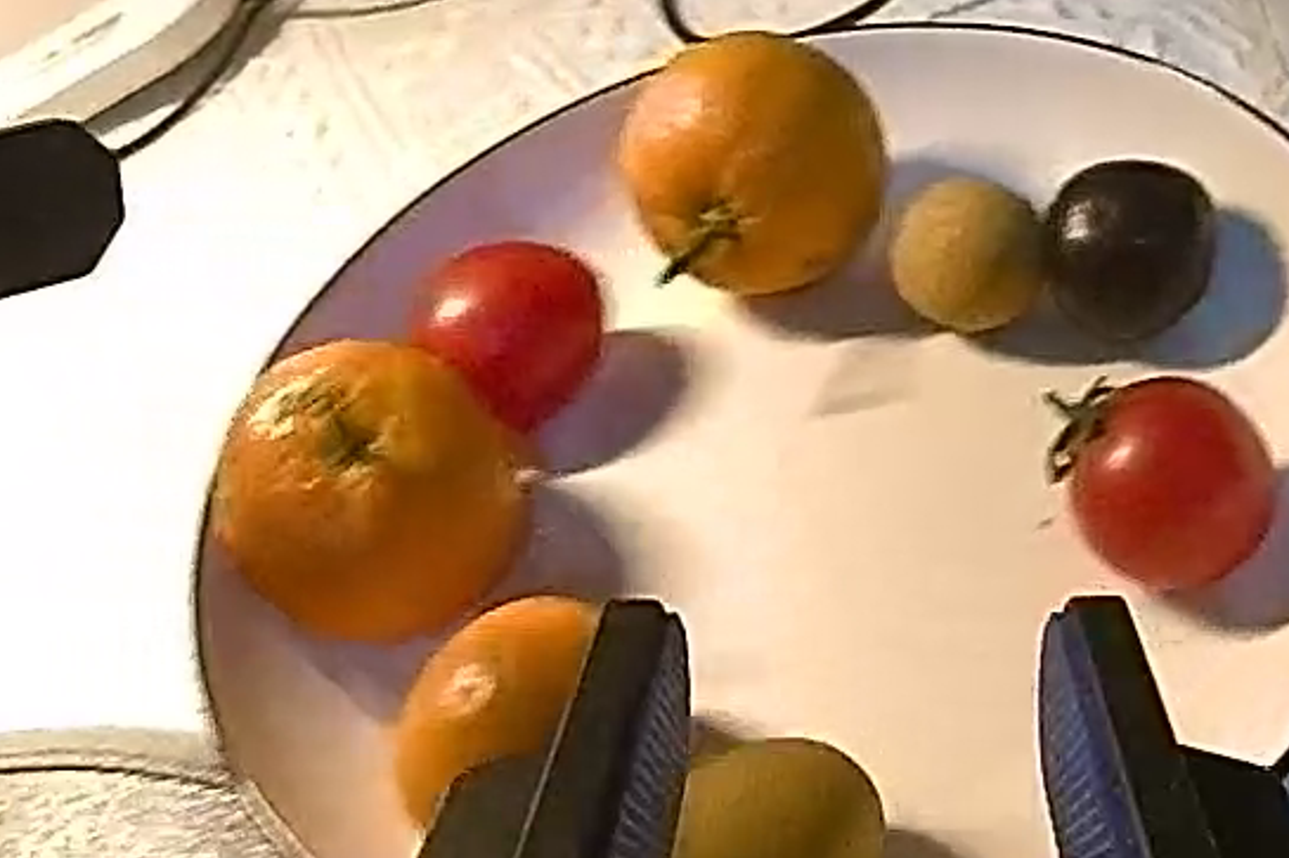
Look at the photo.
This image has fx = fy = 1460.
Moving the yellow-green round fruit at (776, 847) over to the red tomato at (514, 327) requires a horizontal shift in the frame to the left.
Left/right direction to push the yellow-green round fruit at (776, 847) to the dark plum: right.
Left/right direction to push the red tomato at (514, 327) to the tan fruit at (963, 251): right.
